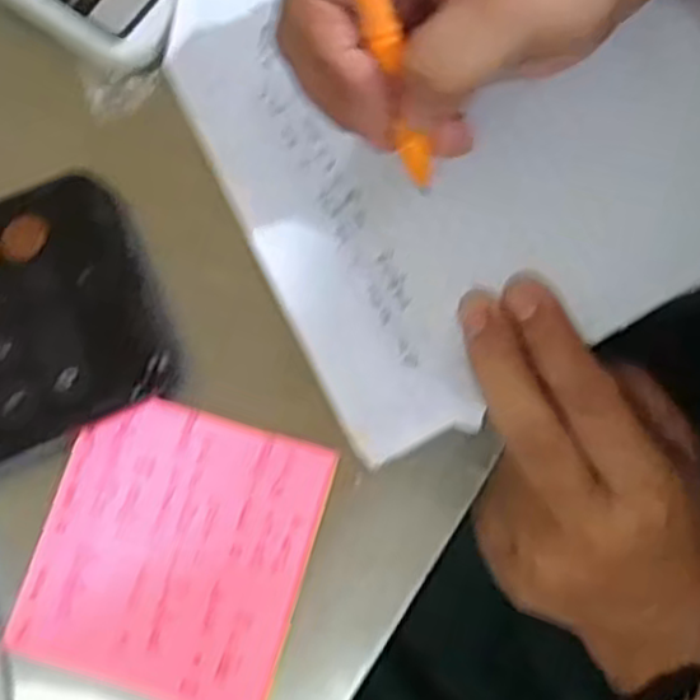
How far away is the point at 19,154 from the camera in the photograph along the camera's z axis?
0.388 meters

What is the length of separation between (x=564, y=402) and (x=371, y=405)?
0.058 m

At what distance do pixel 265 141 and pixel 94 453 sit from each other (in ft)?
0.363

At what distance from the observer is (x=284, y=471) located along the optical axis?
10.90 inches

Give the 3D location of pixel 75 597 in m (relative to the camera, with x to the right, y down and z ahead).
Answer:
(-0.077, 0.069, 0.278)

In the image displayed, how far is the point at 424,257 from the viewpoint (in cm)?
28.9

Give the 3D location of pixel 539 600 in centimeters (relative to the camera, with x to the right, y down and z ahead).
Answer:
(6.2, 7.9, 30.2)

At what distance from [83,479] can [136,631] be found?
4.7cm

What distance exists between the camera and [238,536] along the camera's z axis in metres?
0.277

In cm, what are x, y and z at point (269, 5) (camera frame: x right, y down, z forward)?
(-2.7, -11.7, 29.6)

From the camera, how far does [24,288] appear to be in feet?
0.944

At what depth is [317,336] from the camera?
283 millimetres

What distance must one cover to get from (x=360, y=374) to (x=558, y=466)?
0.065m

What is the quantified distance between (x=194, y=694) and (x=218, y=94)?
0.179 metres

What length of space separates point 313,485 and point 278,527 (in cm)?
1.6

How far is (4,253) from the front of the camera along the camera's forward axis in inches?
11.44

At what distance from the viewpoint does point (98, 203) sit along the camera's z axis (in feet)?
0.957

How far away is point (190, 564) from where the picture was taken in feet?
0.908
